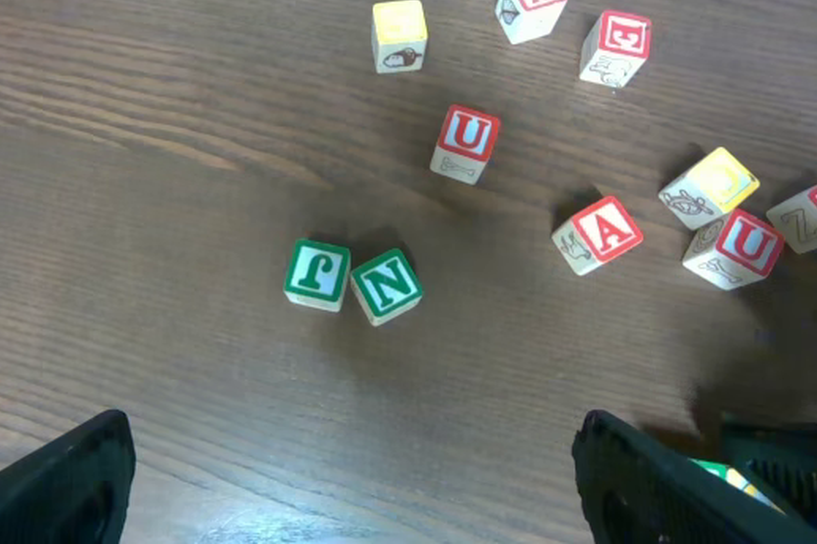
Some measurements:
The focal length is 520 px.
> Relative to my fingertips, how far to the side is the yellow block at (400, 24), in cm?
That's 3 cm right.
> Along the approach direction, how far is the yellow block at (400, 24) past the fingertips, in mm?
271 mm more.
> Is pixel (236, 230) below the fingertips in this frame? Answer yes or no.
No.
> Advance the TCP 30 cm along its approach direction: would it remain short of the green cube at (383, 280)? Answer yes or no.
No
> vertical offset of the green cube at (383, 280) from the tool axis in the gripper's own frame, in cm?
It's 6 cm down.
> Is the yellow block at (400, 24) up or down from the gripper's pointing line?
It's up.
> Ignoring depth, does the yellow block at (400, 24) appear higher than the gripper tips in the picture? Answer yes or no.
Yes.
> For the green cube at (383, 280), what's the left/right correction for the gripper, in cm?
I'd say 2 cm right.
